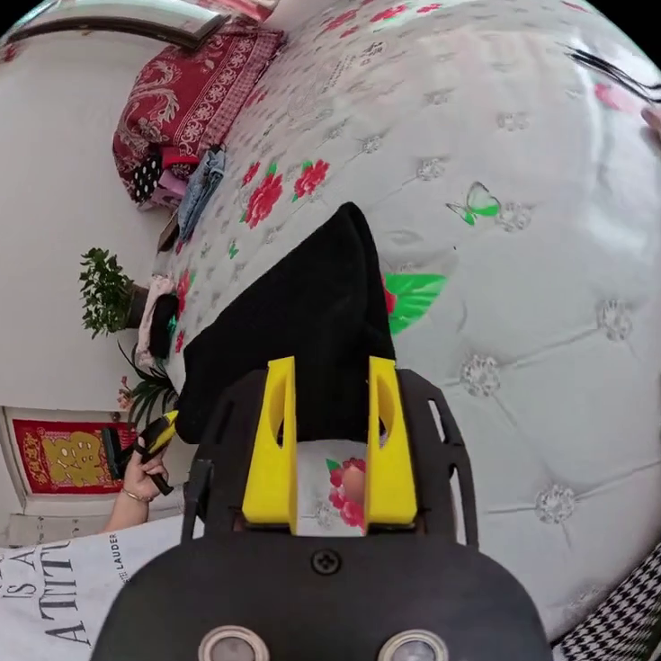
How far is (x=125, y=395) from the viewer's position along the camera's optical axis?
1200 mm

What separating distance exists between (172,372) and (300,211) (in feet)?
2.37

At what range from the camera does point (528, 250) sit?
6.82 inches

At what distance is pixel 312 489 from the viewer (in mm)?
273

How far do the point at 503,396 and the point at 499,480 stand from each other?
6.8 cm

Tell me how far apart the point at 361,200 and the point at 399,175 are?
0.06 metres

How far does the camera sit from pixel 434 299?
22.5 centimetres

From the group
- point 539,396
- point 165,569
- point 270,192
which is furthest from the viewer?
point 270,192

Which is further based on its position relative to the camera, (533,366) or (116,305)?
(116,305)

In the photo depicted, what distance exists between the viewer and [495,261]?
19.2 centimetres

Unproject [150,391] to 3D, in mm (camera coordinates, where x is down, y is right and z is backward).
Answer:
(368, -1167, -1342)

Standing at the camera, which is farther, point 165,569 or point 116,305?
point 116,305

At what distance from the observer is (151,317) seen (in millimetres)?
818

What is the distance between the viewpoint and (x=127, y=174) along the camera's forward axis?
108.3 cm

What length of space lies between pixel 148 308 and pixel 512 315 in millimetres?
1063

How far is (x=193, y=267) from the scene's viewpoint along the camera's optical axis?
79.0 cm

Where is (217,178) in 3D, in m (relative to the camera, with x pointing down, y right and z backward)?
(-0.586, -0.411, -0.807)

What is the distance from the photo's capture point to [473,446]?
0.567 feet

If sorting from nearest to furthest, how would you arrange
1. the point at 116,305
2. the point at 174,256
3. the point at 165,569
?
the point at 165,569
the point at 116,305
the point at 174,256

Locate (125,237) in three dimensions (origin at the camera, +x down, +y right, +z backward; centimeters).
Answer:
(-63.7, -127.8, -122.8)

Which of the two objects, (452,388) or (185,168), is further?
(185,168)

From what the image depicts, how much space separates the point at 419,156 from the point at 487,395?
0.28 meters

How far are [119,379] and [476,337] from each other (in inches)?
74.33
